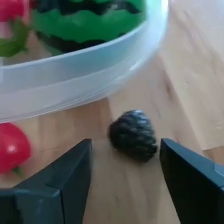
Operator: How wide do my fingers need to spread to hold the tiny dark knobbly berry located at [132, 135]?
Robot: 0.027 m.
